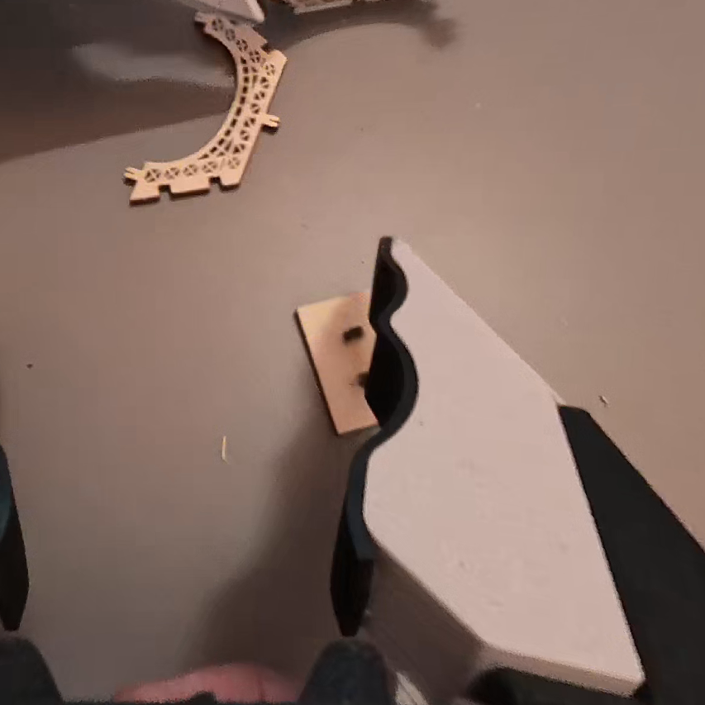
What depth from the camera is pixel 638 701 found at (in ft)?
0.225

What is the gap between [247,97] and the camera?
17.8 cm

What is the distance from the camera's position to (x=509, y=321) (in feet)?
0.583

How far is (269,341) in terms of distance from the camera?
6.51 inches

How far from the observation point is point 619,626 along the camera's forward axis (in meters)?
0.074

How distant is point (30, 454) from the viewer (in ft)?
0.484

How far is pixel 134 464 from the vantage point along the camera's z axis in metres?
0.152

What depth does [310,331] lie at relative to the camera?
165 mm
